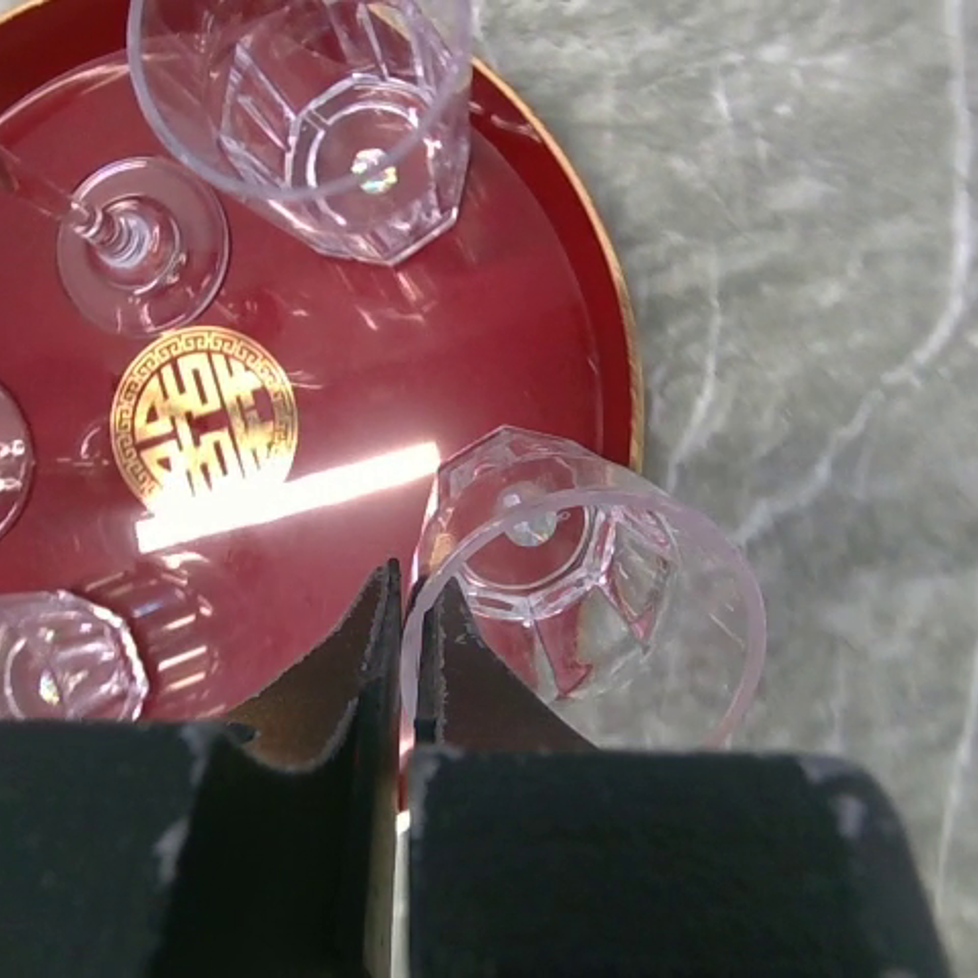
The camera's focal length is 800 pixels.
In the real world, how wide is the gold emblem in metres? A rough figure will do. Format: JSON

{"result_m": 0.07}

